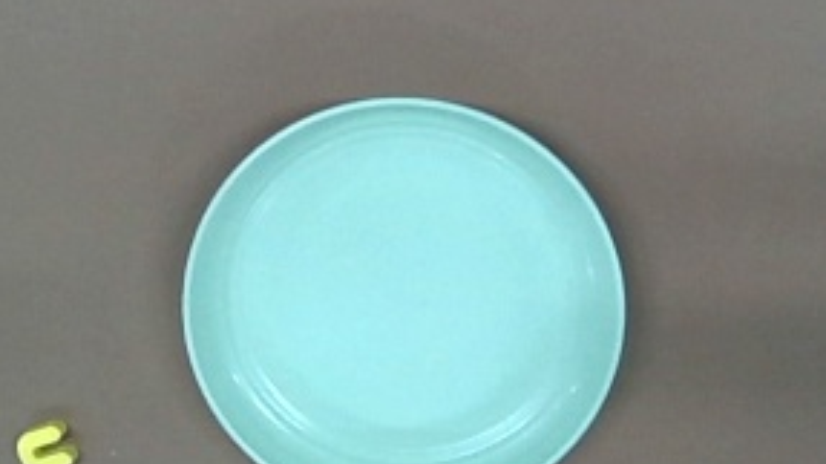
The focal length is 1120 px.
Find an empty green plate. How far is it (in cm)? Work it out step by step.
Location: (407, 309)
Edge pixels: (182, 308), (625, 308)
Apparent span = 625 - 182 = 443 px
True span ≈ 19.8 cm
Distance from the camera = focal length * true span / apparent span = 1120 * 19.8 / 443 = 50.1 cm
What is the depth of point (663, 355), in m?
0.53
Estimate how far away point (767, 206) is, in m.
0.51
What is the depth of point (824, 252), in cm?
51.3
